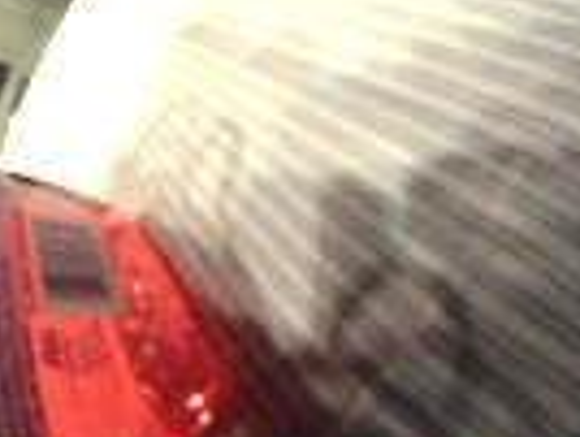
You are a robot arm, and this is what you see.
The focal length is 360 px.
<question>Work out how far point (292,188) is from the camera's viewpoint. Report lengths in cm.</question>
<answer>6.2cm</answer>
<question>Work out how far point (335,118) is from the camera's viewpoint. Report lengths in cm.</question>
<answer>5.9cm</answer>
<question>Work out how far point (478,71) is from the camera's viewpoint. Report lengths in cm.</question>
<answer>4.3cm</answer>
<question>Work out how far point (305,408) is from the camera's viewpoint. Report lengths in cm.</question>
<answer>5.0cm</answer>
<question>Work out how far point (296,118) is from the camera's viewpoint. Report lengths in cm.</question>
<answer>6.5cm</answer>
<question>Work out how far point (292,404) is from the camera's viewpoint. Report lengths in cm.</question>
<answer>5.1cm</answer>
